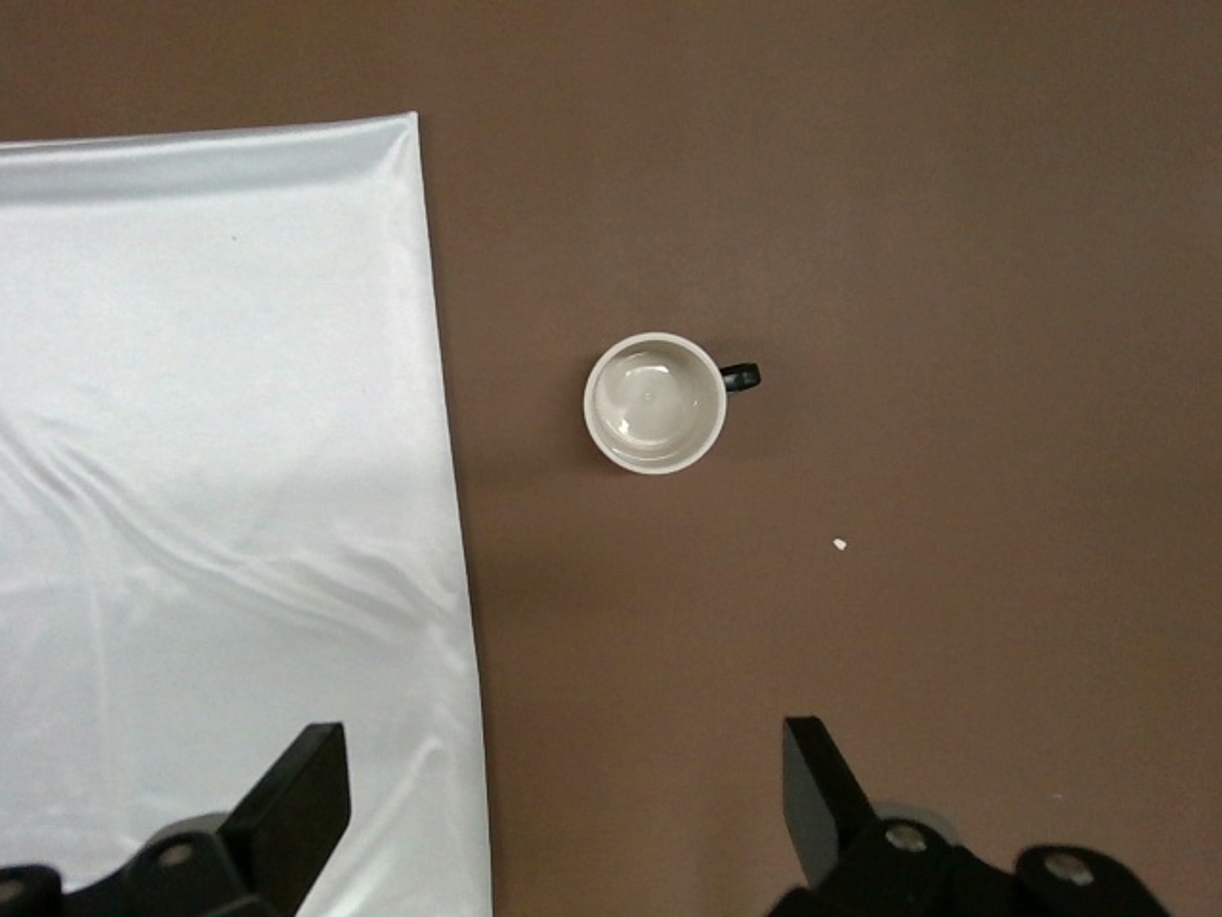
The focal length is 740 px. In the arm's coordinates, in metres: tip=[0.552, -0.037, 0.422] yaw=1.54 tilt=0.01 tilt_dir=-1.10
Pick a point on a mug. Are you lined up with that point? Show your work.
Mug: pixel (655, 390)
Spot straight below the gripper: (603, 471)
Error right in the picture ≈ 0.041 m
Error up in the picture ≈ 0.063 m
Picture right, in the arm's axes = (cos(yaw), sin(yaw)) = (cos(1.54), sin(1.54)) = (0.031, 1.000)
Picture up, in the arm's axes = (-sin(yaw), cos(yaw)) = (-1.000, 0.031)
Move = error right × picture right + error up × picture up = 0.041 × (0.031, 1.000) + 0.063 × (-1.000, 0.031) = (-0.062, 0.043) m
New position = tip + move = (0.552, -0.037) + (-0.062, 0.043) = (0.490, 0.006) m
Length of the move = √((-0.062)² + 0.043²) = 0.075 m
Lined up (within 0.02 m)? 0.075 ≥ 0.02, so no
